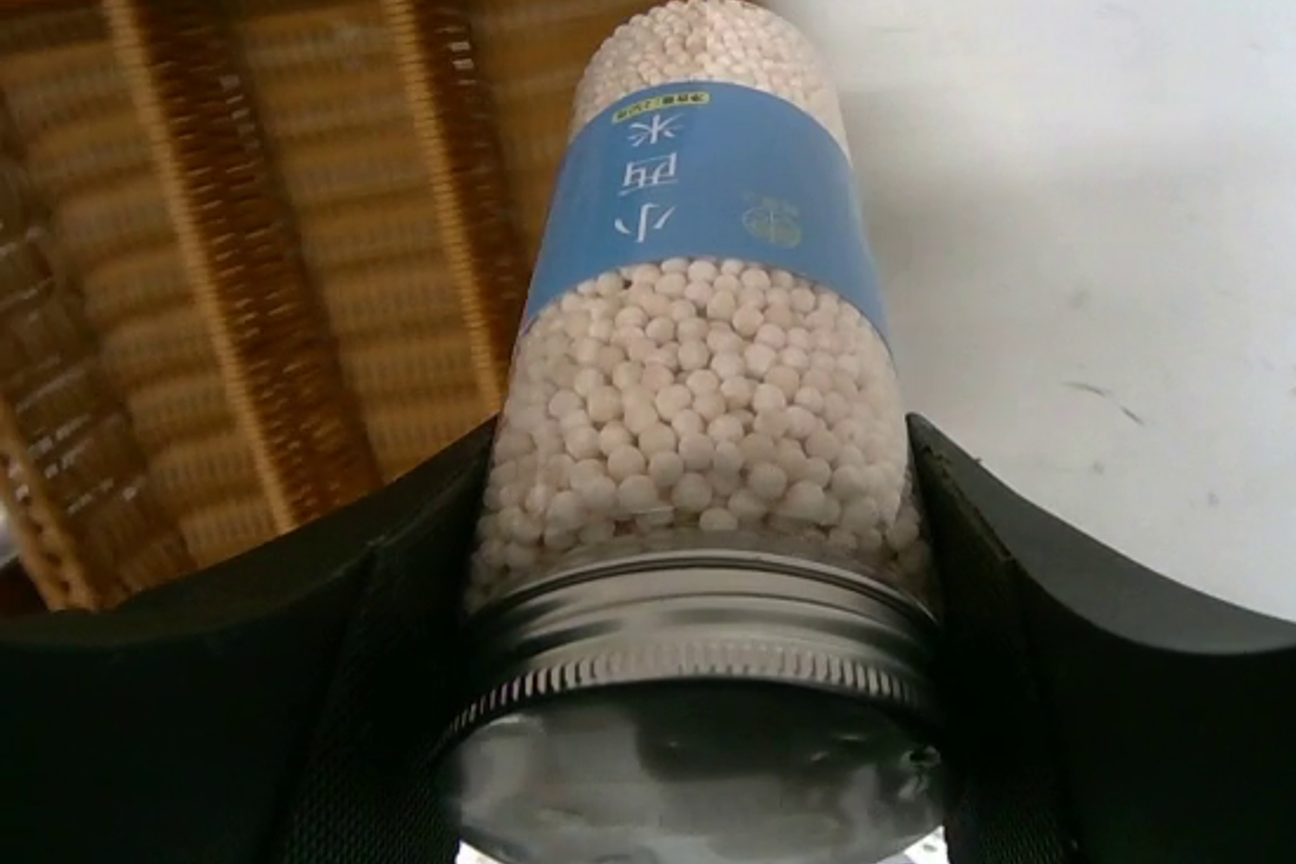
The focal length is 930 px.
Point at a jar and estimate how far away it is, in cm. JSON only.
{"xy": [703, 700], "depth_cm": 8.1}
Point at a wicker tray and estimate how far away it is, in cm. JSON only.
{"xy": [295, 57], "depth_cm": 32.3}
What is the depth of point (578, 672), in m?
0.081
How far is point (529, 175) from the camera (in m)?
0.336
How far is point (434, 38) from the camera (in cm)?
28.4
